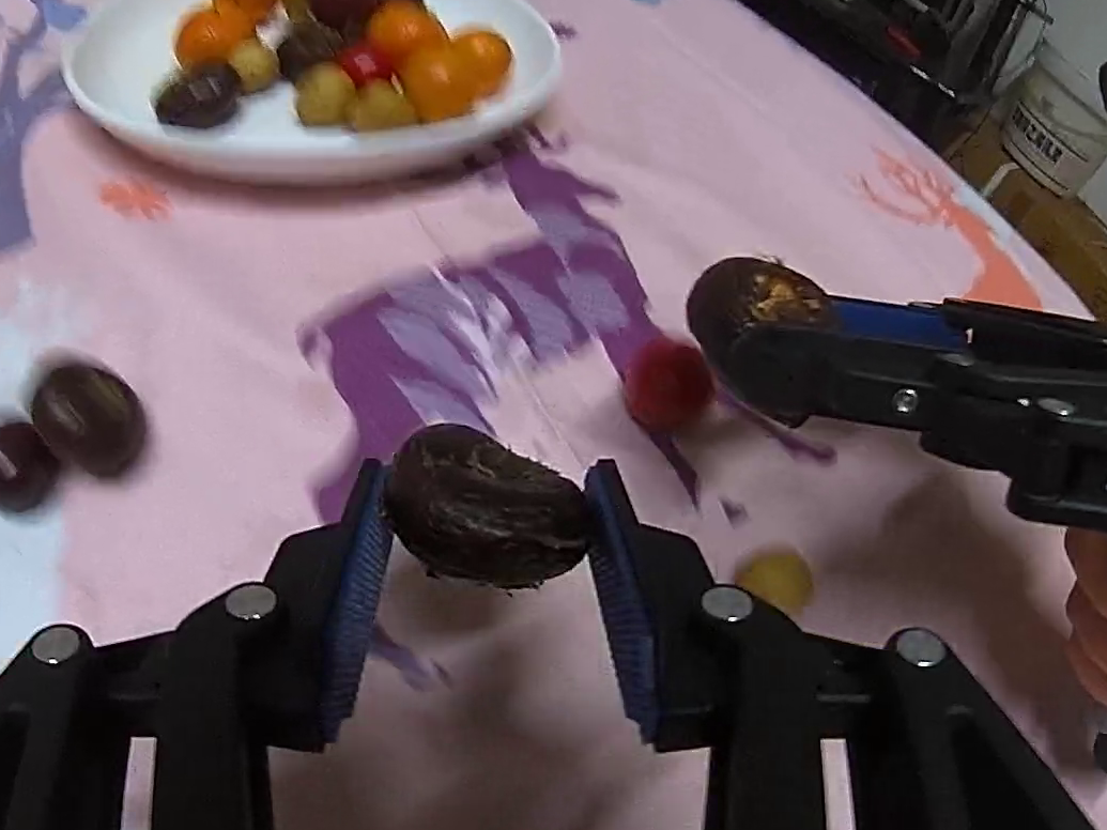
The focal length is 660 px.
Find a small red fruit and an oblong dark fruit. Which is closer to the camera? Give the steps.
Small red fruit: at (670, 388), depth ≈ 20.0 cm
Oblong dark fruit: at (469, 504), depth ≈ 10.2 cm
Compare the depths: 10.2 < 20.0
Answer: oblong dark fruit
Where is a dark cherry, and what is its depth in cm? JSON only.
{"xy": [16, 471], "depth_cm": 14.4}
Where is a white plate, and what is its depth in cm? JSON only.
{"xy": [118, 60], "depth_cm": 28.6}
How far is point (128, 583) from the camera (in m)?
0.148
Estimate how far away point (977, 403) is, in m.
0.095
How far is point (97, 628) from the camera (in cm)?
13.7
